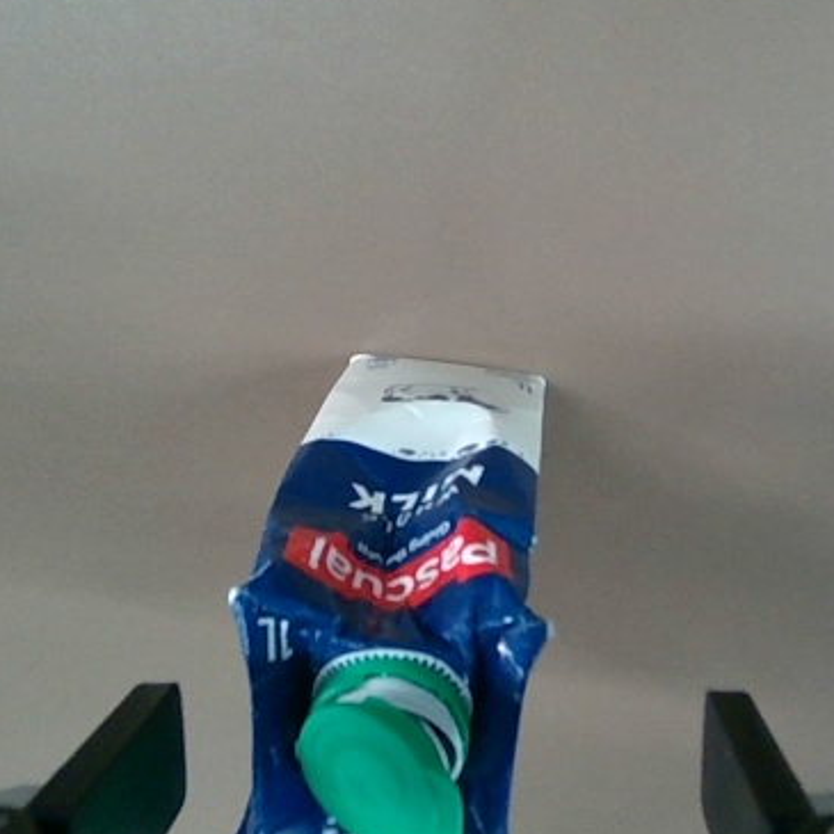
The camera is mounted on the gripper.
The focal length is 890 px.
[request] Is the milk at pixel (387, 615) leftward or rightward of the gripper? Reply in plain English.
[reply] That's left.
[request] Give me the range from the camera to the milk at pixel (387, 615). Reply in plain English.
[reply] About 178 mm.
[request] Determine the vertical component, in the gripper camera image, of the milk at pixel (387, 615)'s offset from the gripper's pointing line. Reply in plain English.
[reply] Go 12 mm up.
